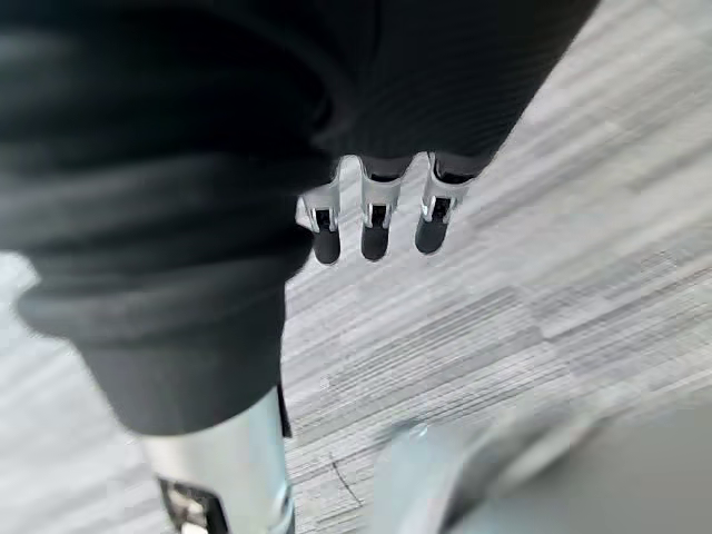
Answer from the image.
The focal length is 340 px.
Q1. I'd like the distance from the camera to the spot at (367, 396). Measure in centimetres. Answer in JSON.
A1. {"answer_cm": 60.7}

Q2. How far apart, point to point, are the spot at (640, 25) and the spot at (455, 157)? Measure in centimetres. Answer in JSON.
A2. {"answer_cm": 80.0}

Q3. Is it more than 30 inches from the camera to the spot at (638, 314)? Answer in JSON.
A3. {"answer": false}

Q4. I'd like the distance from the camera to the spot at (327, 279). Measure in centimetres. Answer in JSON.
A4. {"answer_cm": 69.7}

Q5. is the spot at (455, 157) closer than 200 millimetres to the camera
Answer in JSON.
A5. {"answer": true}

